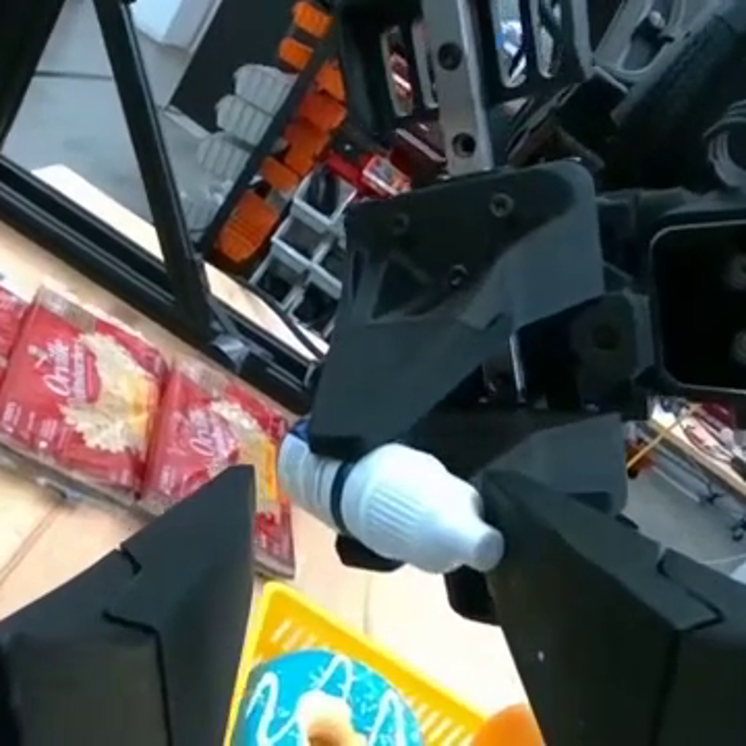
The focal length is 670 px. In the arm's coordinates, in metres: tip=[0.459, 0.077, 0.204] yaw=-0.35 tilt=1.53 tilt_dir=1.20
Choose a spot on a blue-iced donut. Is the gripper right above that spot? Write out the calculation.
Blue-iced donut: at (303, 672)
Going straight down, the gripper lands at: (364, 489)
Error right in the picture ≈ 0.077 m (as if seen from straight overhead; perspective puts the point's pixel left of the landing spot)
Error up in the picture ≈ 0.112 m (as if seen from straight overhead; perspective puts the point's pixel below the landing spot)
Picture right, in the arm's axes = (cos(yaw), sin(yaw)) = (cos(-0.35), sin(-0.35)) = (0.939, -0.343)
Picture up, in the arm's axes = (-sin(yaw), cos(yaw)) = (0.343, 0.939)
Move = error right × picture right + error up × picture up = 0.077 × (0.939, -0.343) + 0.112 × (0.343, 0.939) = (0.111, 0.079) m
Target = tip + move = (0.459, 0.077) + (0.111, 0.079) = (0.570, 0.156) m
Length of the move = √(0.111² + 0.079²) = 0.136 m
Lined up (within 0.02 m)? 0.136 ≥ 0.02, so no
